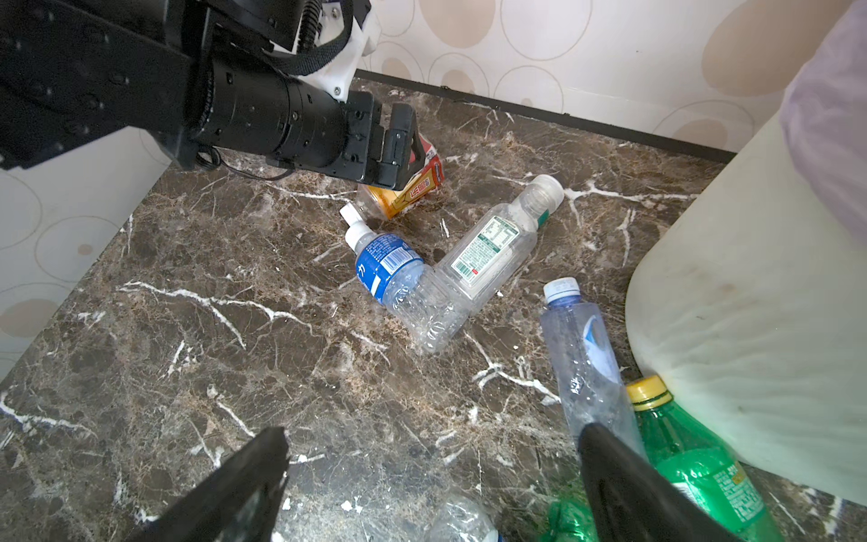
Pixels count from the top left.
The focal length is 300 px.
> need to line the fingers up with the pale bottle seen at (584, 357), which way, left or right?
Looks like right.
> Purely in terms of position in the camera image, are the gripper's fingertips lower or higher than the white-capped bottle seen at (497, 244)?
The gripper's fingertips are lower in the camera image.
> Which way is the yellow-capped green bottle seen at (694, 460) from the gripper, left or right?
Right, that's it.
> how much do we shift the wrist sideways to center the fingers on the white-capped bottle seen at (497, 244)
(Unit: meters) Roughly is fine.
Maybe 0.07 m to the right.
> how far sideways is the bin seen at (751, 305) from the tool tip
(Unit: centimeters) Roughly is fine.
Best guess: 17 cm to the right.
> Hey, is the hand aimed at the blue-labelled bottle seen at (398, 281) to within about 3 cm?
Nope
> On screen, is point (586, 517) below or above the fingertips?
In the image, point (586, 517) is below the fingertips.
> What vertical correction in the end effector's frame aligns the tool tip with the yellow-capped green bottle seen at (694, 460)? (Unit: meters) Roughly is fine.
Shift 0.13 m down.
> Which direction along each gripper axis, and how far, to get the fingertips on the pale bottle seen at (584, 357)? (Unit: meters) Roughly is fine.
The TCP reaches the pale bottle seen at (584, 357) after a tool-frame translation of 0.13 m to the right, 0.09 m down and 0.14 m forward.
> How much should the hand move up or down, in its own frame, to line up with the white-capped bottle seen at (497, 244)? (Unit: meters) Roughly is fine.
The up/down move of the end effector in its own frame that lines it up with the white-capped bottle seen at (497, 244) is 0.03 m down.
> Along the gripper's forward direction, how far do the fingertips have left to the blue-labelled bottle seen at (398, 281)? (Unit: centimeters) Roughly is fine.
20 cm from the fingertips.
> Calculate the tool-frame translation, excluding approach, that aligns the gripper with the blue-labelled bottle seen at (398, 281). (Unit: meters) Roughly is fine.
Shift 0.03 m to the left and 0.06 m down.
